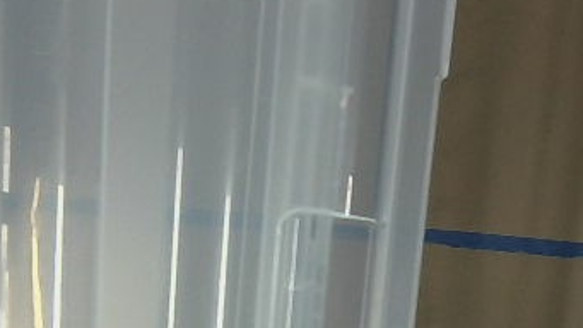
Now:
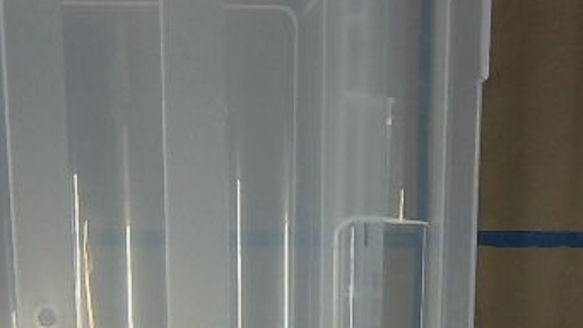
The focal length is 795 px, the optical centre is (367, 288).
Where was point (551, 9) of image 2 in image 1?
[524, 8]
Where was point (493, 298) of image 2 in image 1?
[441, 298]
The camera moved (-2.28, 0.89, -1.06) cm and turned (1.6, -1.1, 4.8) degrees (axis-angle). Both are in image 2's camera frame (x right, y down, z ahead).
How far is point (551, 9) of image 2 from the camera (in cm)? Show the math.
In image 1: (524, 8)
Lens distortion: small
Without the rotation = (524, 8) rotated by (-1.6, 1.1, -4.8) degrees = (515, 19)
Parallax in x = 515 - 551 = -36 px
Pixels from centre = 515 - 367 = 148 px
Depth = (focal length * move right - pixels from centre * move ahead) / parallax = (795 * (-2.28) - 148 * (-1.06)) / (-36) = (-1812.6 - (-156.88)) / (-36) = -1655.72 / (-36) = 46.0 cm
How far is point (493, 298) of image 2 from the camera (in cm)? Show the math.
In image 1: (441, 298)
Lens distortion: small
Without the rotation = (441, 298) rotated by (-1.6, 1.1, -4.8) degrees = (458, 313)
Parallax in x = 458 - 493 = -35 px
Pixels from centre = 458 - 367 = 91 px
Depth = (focal length * move right - pixels from centre * move ahead) / parallax = (795 * (-2.28) - 91 * (-1.06)) / (-35) = (-1812.6 - (-96.46)) / (-35) = -1716.14 / (-35) = 49.0 cm
